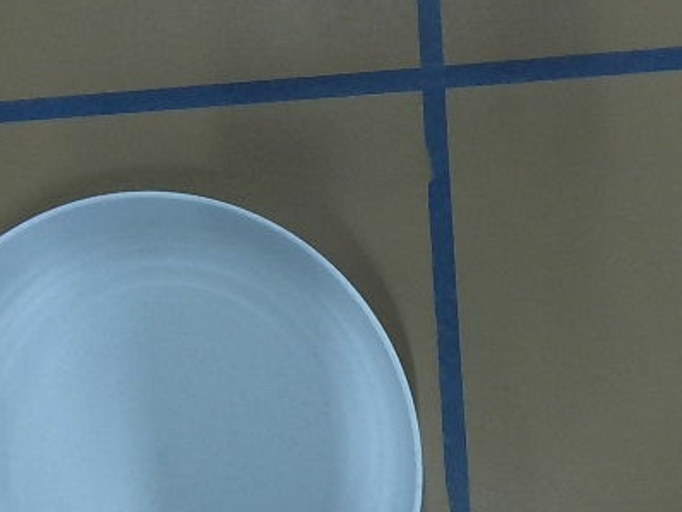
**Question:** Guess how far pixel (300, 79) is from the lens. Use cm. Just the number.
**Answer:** 35.3

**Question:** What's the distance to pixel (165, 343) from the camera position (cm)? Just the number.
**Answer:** 35.7

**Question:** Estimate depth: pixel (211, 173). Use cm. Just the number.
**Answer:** 35.8

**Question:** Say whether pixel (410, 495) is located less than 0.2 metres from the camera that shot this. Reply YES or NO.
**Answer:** NO

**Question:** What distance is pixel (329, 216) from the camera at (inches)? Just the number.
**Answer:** 13.9

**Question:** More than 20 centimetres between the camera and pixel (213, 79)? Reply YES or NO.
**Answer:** YES

